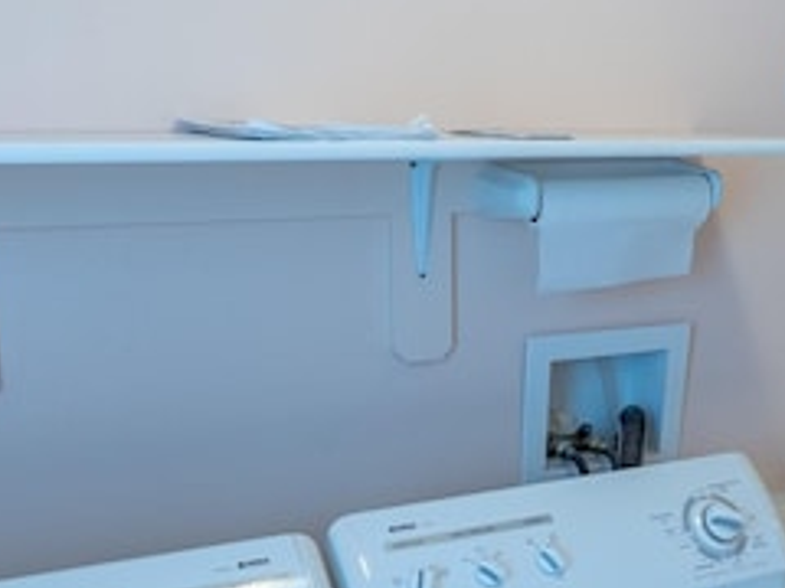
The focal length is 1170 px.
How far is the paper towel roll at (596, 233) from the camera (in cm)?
164.7
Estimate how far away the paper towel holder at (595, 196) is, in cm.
161.2
